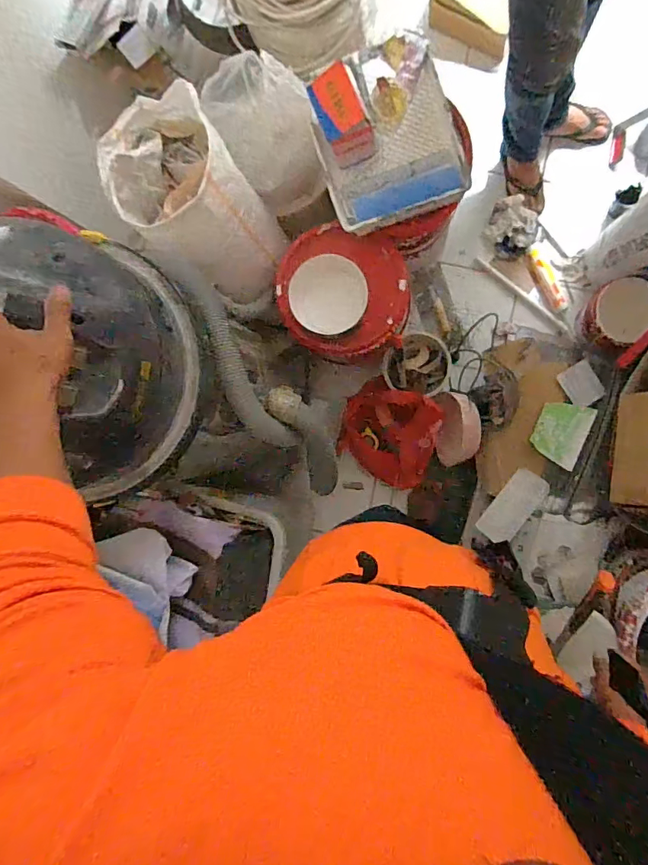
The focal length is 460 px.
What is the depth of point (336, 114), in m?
0.888
